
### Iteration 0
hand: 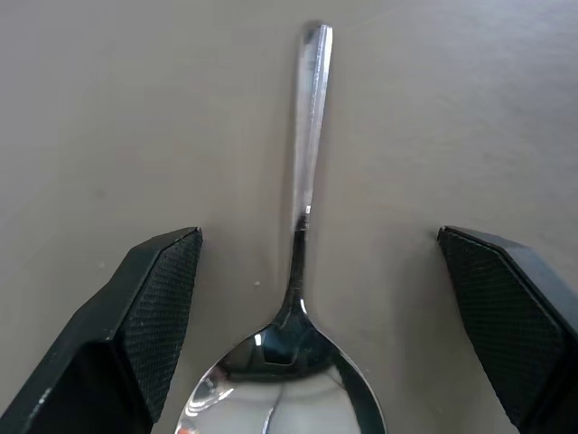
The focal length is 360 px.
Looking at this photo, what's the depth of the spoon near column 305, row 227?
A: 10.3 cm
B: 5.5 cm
A
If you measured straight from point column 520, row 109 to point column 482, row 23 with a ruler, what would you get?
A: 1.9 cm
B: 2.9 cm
B

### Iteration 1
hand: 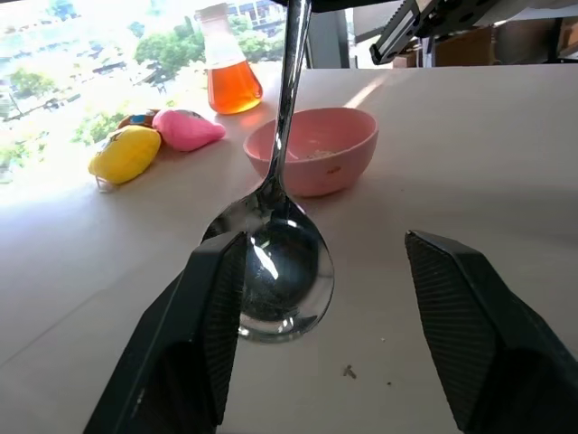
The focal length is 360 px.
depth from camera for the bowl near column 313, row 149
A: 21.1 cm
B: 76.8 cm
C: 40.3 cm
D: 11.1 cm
C
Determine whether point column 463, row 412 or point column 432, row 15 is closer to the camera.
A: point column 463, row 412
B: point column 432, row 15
A
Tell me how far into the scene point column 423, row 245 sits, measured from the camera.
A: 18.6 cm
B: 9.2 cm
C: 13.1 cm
B

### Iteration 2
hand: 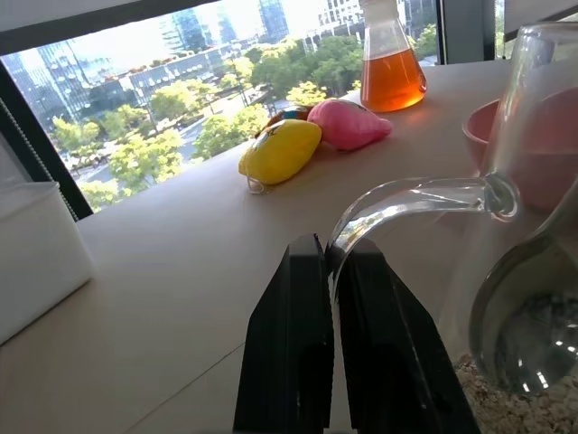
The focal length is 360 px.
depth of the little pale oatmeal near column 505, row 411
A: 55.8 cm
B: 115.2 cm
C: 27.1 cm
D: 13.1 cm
D
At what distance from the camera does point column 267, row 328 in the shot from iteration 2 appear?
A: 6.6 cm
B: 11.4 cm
A

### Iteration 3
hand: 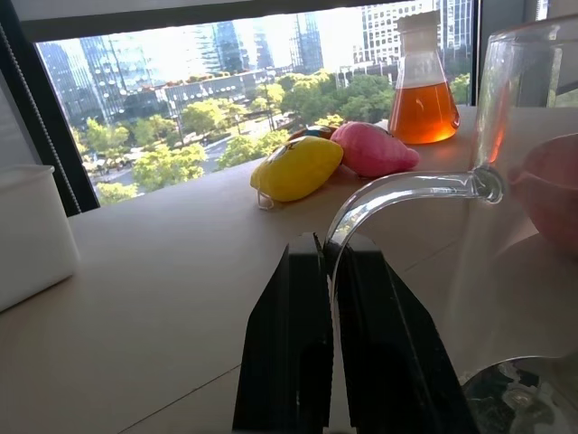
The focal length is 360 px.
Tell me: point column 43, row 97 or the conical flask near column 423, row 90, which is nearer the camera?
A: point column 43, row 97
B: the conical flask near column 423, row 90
B
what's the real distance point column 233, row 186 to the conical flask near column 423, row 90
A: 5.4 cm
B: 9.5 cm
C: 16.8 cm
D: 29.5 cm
D
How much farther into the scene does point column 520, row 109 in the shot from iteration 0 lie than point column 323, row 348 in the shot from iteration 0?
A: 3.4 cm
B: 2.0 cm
B
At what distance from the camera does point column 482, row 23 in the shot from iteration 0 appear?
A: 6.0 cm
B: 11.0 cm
B
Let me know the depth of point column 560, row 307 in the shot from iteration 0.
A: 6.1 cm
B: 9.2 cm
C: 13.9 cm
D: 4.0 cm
A
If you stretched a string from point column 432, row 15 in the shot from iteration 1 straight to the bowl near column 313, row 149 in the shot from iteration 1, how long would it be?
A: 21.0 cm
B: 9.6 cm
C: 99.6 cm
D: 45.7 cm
A
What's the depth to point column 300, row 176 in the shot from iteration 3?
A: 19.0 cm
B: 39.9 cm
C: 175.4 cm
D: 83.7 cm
B
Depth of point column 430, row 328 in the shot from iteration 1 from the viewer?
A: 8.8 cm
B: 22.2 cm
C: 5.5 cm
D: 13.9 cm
A
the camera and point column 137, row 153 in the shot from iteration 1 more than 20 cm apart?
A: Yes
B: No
A
